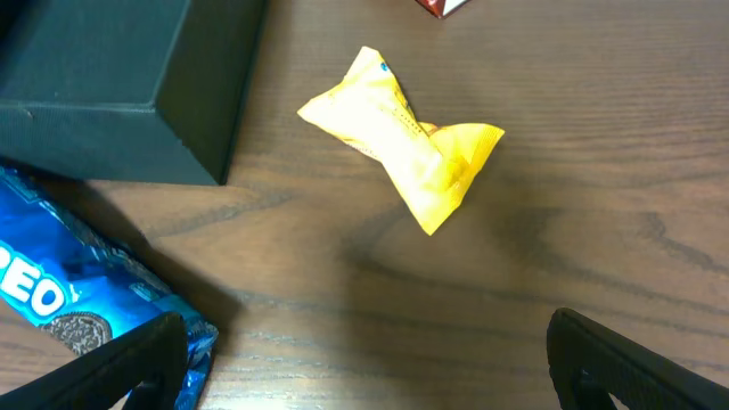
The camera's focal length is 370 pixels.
Suppose a gust pushed the blue Oreo packet at (72,275) leftward in the camera's view. Would that bring it nearer to the yellow wrapper at (431,157) side to side? No
Would shifting the blue Oreo packet at (72,275) a little to the left in the picture bring it closer to the yellow wrapper at (431,157) there? No
